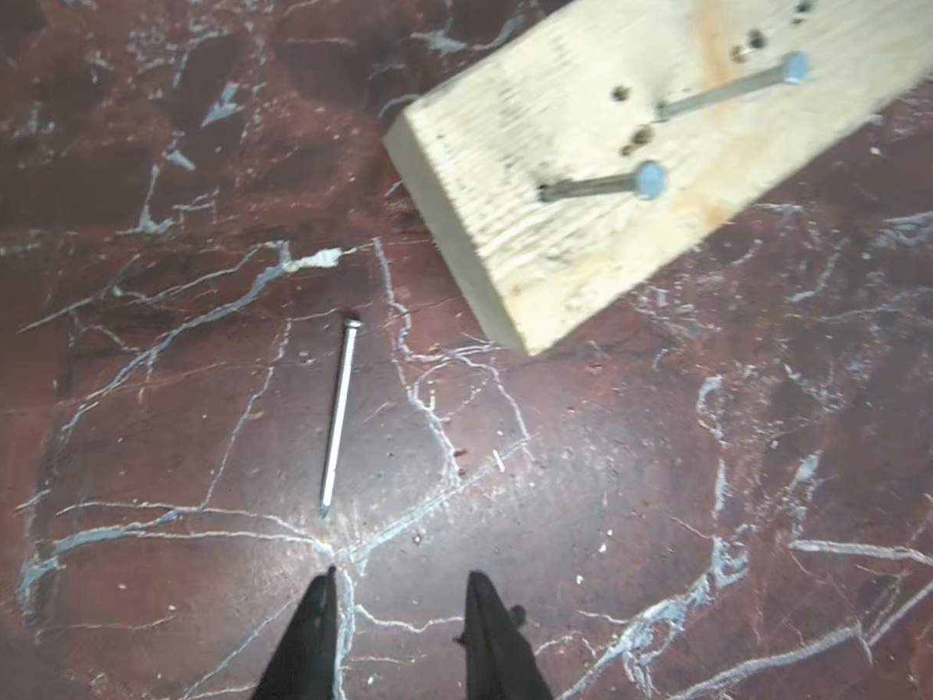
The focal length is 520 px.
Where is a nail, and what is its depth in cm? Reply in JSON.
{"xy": [793, 69], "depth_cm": 11.8}
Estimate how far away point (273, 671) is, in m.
0.07
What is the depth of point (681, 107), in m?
0.15
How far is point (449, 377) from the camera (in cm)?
19.6
